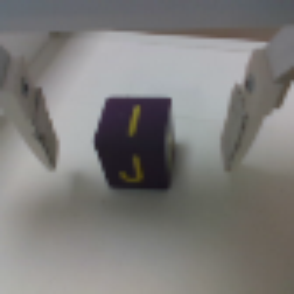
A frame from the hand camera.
the purple block at column 141, row 138 grip opening - 33 mm
